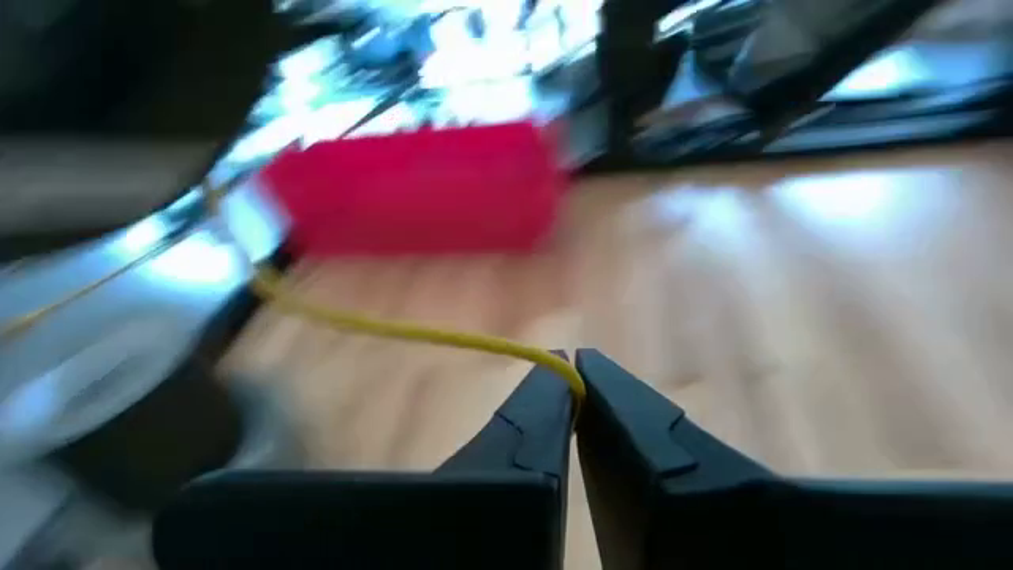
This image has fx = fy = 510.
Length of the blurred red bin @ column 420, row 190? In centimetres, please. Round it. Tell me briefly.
Somewhere around 29 centimeters.
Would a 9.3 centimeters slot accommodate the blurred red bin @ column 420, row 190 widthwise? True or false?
false
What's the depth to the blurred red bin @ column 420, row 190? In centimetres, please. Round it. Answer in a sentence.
I'd say 48 centimeters.
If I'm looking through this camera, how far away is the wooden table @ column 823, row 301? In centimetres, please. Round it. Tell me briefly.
39 centimeters from the camera.
